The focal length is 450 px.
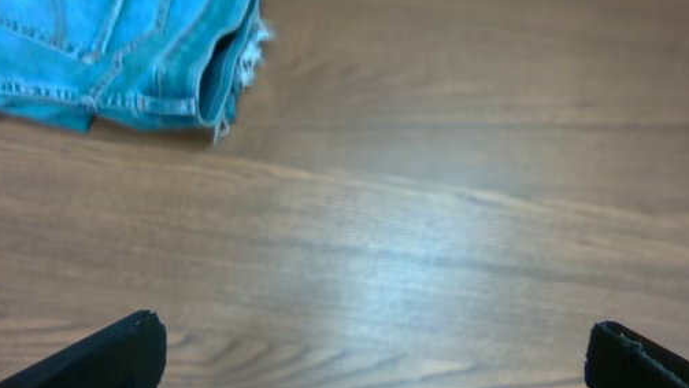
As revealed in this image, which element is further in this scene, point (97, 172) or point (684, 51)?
point (684, 51)

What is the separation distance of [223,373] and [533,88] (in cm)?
41.9

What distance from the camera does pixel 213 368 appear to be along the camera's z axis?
387 mm

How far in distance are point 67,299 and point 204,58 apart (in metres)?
0.236

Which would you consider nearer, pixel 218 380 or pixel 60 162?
pixel 218 380

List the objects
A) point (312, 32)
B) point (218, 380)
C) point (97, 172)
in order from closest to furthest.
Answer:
point (218, 380) < point (97, 172) < point (312, 32)

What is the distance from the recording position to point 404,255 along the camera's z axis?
0.418 m

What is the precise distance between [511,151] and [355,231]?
184 mm

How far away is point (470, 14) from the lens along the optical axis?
49.8 centimetres

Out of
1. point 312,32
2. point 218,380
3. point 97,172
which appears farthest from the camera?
point 312,32

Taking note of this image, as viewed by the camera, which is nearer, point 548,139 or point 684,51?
point 548,139

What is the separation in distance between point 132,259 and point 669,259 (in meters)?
0.516

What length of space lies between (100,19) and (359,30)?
249 millimetres

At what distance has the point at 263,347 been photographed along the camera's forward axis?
15.45 inches

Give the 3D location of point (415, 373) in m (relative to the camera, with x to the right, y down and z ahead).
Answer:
(0.063, 0.157, 0.390)

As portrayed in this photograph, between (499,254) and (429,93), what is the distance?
181 millimetres

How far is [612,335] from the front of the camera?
84 millimetres

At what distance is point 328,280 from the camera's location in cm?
41.0

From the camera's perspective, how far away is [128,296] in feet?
1.314

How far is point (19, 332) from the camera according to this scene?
1.280 feet

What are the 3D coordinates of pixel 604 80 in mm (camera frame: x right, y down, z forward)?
(298, -130, 481)

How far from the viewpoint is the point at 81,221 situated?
417 mm

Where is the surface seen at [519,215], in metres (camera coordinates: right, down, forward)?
(0.176, 0.022, 0.433)
